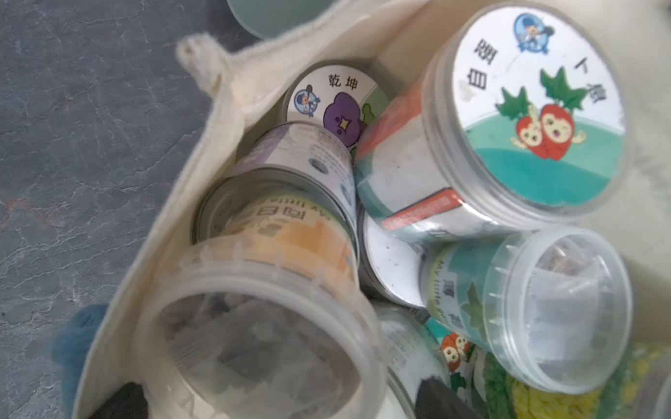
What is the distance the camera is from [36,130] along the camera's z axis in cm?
22.1

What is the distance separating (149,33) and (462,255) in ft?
0.95

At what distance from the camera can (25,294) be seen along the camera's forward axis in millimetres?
208

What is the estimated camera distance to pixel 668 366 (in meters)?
0.16

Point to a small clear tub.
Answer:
(549, 311)

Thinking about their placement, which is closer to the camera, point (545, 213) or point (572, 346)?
point (545, 213)

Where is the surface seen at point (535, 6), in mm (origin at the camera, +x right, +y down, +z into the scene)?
(75, -74, 142)

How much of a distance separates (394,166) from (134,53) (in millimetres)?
241

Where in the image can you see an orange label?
(291, 242)

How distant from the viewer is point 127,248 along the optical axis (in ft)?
0.78

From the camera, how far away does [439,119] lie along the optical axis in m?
0.13

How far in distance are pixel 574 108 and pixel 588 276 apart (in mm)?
72

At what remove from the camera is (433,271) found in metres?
0.20

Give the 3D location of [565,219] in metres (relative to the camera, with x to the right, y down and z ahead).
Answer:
(0.083, 0.004, 0.137)

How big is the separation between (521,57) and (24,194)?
1.045ft

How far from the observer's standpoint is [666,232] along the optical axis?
0.19 metres

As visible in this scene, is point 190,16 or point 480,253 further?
point 190,16

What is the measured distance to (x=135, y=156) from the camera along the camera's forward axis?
0.25 metres

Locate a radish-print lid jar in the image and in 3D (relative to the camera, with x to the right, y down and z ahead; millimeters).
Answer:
(535, 113), at (72, -33, 136)

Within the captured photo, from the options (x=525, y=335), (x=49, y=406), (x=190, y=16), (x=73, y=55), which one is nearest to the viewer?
(x=525, y=335)
